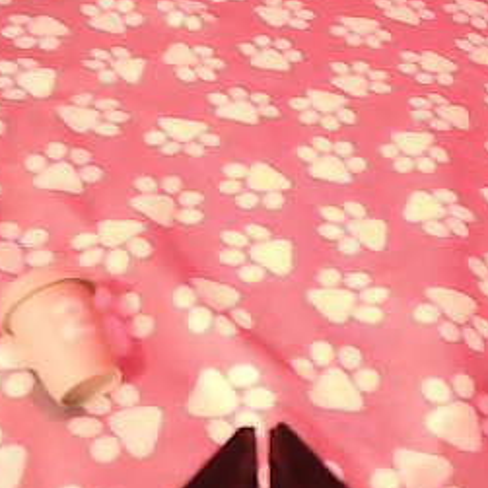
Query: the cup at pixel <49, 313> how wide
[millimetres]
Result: 30 mm
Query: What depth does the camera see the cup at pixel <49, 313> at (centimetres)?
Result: 29.9 cm
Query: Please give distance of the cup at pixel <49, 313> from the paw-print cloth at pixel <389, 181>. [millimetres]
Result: 187 mm
